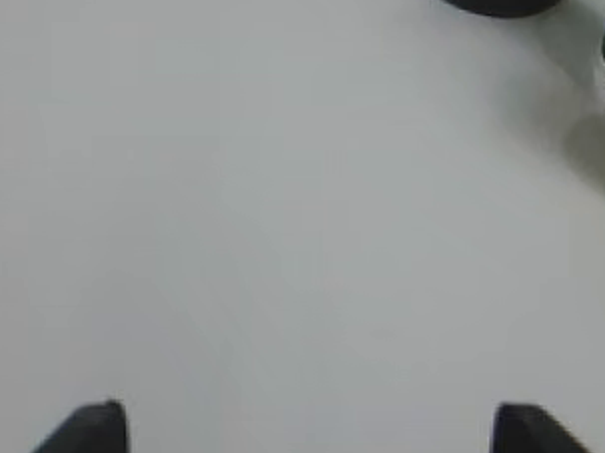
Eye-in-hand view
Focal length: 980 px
The 3D distance between the point at x=596, y=320 and the point at x=444, y=200 comes to 9.3 cm.
Out of the point at x=584, y=404 and the point at x=380, y=144, the one further from the camera is the point at x=380, y=144.
The point at x=596, y=320 has a depth from the camera of 43.9 cm.
